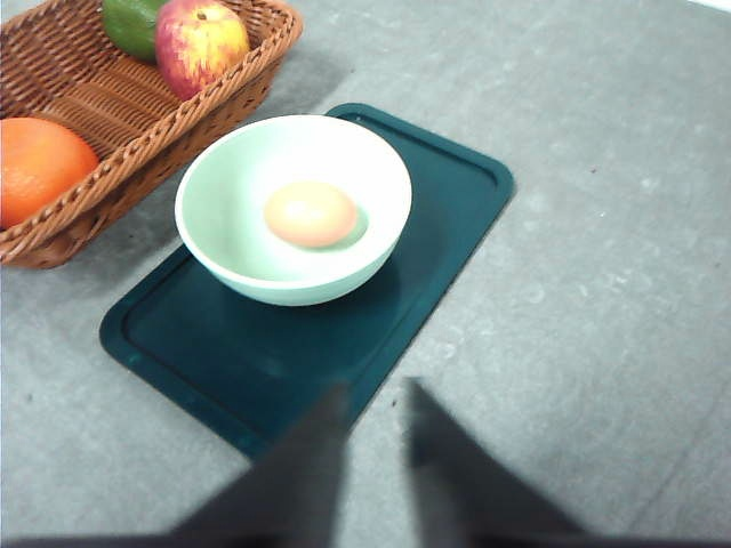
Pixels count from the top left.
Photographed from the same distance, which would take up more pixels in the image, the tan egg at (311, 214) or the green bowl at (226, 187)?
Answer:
the green bowl
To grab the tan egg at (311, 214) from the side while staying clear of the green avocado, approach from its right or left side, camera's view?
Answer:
right
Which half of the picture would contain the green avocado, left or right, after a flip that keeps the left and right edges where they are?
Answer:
left
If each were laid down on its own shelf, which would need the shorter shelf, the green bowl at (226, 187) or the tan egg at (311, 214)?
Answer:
the tan egg
